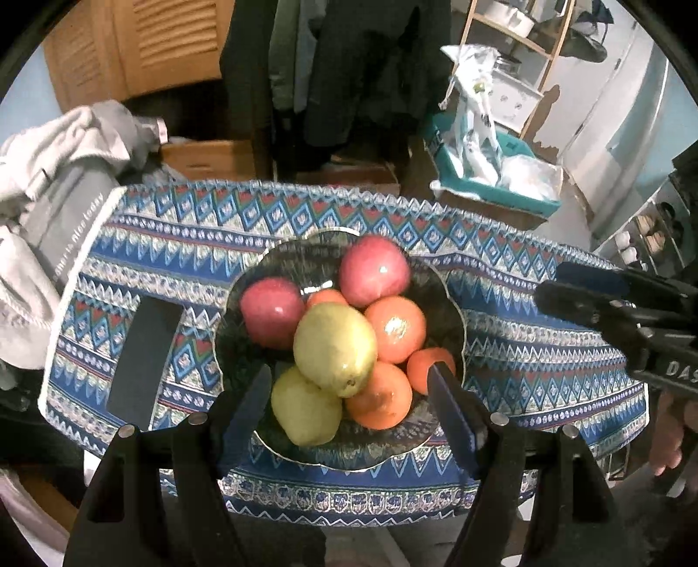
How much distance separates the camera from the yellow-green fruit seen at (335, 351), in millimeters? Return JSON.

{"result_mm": 188}

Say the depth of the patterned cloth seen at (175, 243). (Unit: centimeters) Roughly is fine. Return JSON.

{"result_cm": 31}

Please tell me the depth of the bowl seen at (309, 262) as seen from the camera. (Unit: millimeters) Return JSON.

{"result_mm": 312}

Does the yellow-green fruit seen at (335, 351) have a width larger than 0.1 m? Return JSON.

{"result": false}

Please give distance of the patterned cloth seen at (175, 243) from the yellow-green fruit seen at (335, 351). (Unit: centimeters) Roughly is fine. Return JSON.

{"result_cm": 28}

